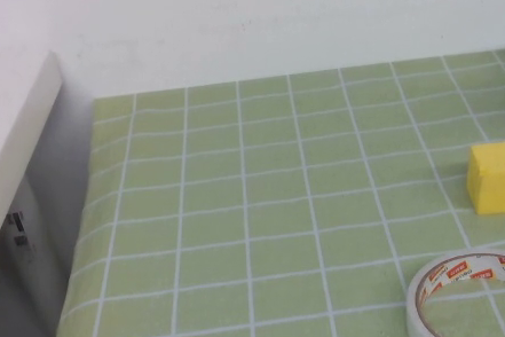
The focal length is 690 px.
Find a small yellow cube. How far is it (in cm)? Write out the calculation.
Pixel: (500, 177)
Edge pixels: (501, 142), (501, 212)
Size in pixels = 212 - 142 = 70 px
True size ≈ 5.1 cm
Depth = focal length · true size / size in pixels = 690 · 5.1 / 70 = 50.3 cm
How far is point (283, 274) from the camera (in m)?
0.481
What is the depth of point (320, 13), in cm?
68.1
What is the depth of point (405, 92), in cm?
66.9
